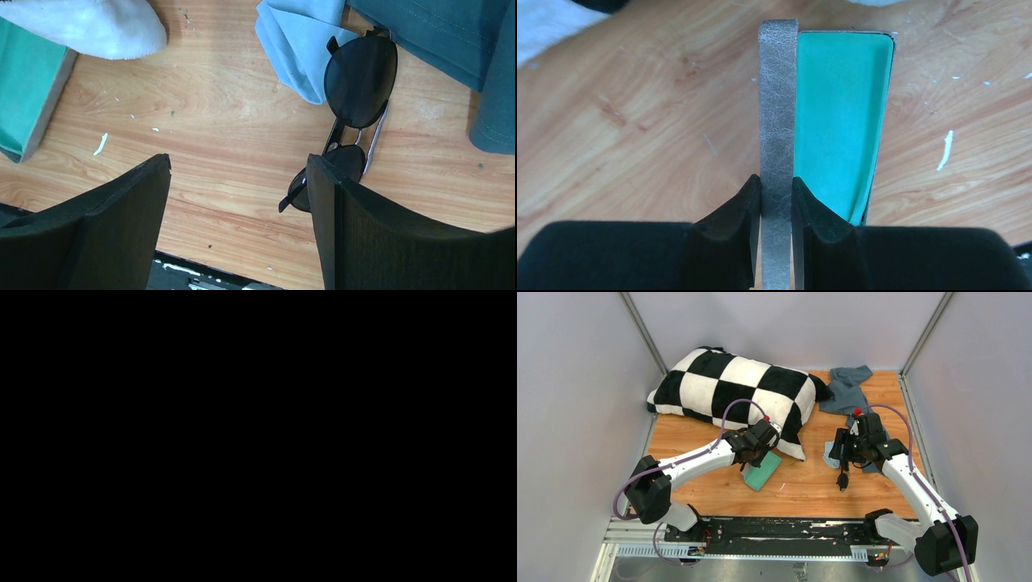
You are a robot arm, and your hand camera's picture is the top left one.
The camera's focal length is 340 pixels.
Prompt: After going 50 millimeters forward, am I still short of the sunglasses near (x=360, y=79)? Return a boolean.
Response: True

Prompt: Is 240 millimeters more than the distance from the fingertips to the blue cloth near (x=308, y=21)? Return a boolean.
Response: True

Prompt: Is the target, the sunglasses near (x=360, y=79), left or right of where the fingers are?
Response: Right

